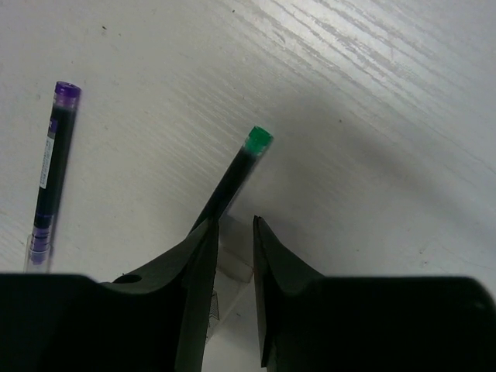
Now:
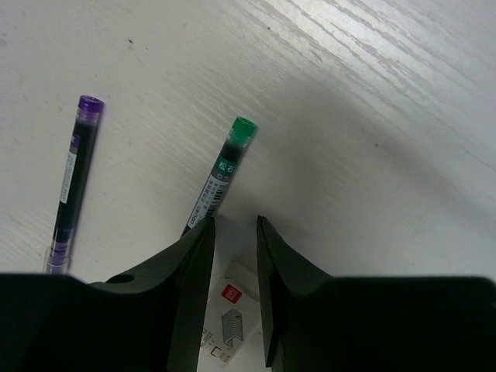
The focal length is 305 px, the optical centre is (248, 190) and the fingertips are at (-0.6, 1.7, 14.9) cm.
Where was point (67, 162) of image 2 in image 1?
[45, 147]
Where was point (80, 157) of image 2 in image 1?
[59, 142]
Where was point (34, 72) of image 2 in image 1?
[12, 60]
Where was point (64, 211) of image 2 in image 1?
[44, 196]
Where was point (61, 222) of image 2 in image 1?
[41, 208]
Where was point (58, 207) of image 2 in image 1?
[38, 193]
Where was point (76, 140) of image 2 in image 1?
[53, 125]
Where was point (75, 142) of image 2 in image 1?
[53, 127]
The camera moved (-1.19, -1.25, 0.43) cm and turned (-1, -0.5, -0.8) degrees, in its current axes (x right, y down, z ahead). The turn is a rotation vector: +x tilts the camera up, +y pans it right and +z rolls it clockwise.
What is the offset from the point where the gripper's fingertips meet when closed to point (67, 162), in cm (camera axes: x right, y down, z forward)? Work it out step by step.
Same point in image 1: (45, 147)
Lens distortion: small
Without the rotation = (45, 147) rotated by (1, 0.5, 0.8) degrees = (49, 139)
Disparity in y = 139 - 162 = -23 px
Pixels from centre = 139 - 190 = -51 px
Depth = (focal length * move down - pixels from centre * move ahead) / disparity = (305 * (-1.25) - (-51) * 0.43) / (-23) = (-381.25 - (-21.93)) / (-23) = -359.32 / (-23) = 15.6 cm
Right of the camera: about -9.4 cm
Down from the camera: about -1.5 cm
Offset = (right, down, depth) - fingertips = (-9.4, -1.5, 15.6) - (-0.6, 1.7, 14.9) = (-8.8, -3.2, 0.7) cm
Between the fingers? no
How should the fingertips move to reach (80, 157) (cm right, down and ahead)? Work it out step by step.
Same point in image 1: (59, 142)
Lens distortion: small
Without the rotation = (59, 142) rotated by (1, 0.5, 0.8) degrees = (63, 134)
Disparity in y = 134 - 157 = -23 px
Pixels from centre = 134 - 190 = -56 px
Depth = (focal length * move down - pixels from centre * move ahead) / disparity = (305 * (-1.25) - (-56) * 0.43) / (-23) = (-381.25 - (-24.08)) / (-23) = -357.17 / (-23) = 15.5 cm
Right of the camera = (x - centre x) * depth / focal length = (80 - 248) * 15.5 / 305 = -8.5 cm
Down from the camera = (y - centre y) * depth / focal length = (157 - 190) * 15.5 / 305 = -1.7 cm
Offset = (right, down, depth) - fingertips = (-8.5, -1.7, 15.5) - (-0.6, 1.7, 14.9) = (-7.9, -3.4, 0.6) cm
Between the fingers? no
